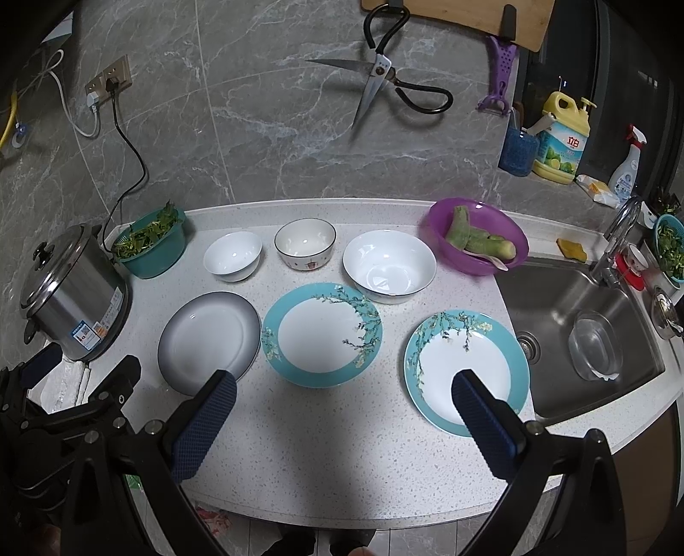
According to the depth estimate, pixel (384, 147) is 455 mm from the camera.
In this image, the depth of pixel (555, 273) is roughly 570 mm.
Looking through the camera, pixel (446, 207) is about 517 mm away.
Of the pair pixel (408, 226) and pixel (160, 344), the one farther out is pixel (408, 226).
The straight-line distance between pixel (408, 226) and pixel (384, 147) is 198 mm.
